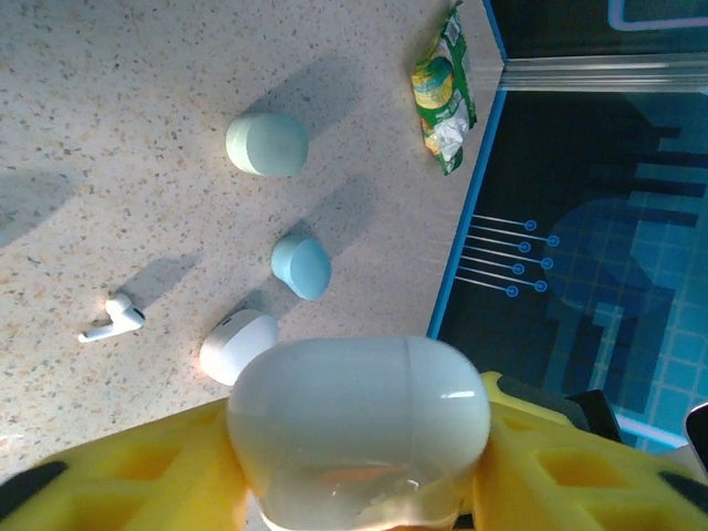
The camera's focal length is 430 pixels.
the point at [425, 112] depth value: 472 mm.
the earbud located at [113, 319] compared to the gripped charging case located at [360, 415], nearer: The gripped charging case.
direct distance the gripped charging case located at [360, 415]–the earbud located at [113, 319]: 215 mm.
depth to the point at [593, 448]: 68 mm.
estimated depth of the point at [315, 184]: 364 mm.
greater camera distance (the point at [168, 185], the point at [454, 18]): The point at [454, 18].
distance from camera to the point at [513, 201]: 709 mm.
